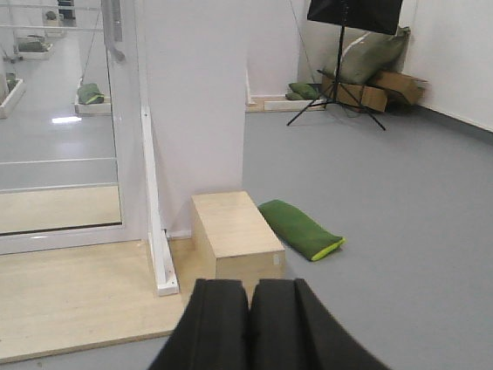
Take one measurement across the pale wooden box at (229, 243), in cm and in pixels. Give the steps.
Actual size ~ 28.6 cm
Edges: (199, 254), (270, 230)
Apparent size = sqrt((270 - 199)**2 + (254 - 230)**2) = 75 px
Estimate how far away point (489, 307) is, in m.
1.590
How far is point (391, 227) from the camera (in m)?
2.129
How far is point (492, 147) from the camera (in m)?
3.380
